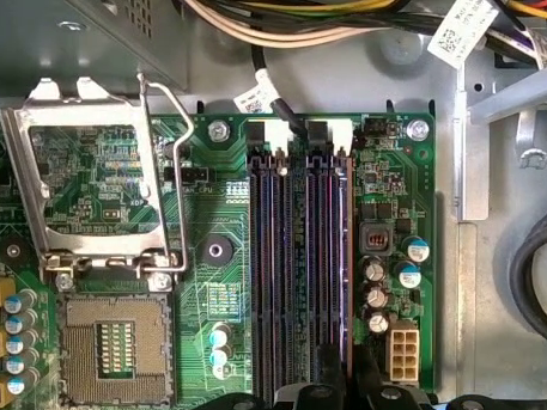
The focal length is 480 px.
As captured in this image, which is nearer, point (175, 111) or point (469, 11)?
point (469, 11)

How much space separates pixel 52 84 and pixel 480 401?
5.83 inches

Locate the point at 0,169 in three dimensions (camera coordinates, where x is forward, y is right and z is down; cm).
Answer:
(18.1, -9.9, -1.3)

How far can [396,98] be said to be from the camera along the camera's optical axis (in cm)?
17.9

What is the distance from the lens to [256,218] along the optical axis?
0.558 ft

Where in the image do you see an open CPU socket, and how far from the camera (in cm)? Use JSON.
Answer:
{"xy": [110, 344], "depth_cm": 18.0}

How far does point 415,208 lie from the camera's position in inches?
6.70

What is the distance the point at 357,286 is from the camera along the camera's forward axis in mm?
166

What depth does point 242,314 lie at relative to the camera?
176mm

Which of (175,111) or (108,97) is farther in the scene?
(175,111)

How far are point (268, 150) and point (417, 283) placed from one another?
0.070 metres

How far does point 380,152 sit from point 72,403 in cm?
14.8

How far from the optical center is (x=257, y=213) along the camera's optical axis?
0.170m

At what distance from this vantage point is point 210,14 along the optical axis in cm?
16.4

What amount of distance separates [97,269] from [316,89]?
0.105 meters

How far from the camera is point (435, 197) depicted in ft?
0.562

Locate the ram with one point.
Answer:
[342, 262]

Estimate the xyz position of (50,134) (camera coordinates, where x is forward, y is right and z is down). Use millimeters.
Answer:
(178, -80, -26)

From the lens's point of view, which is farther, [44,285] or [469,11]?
[44,285]
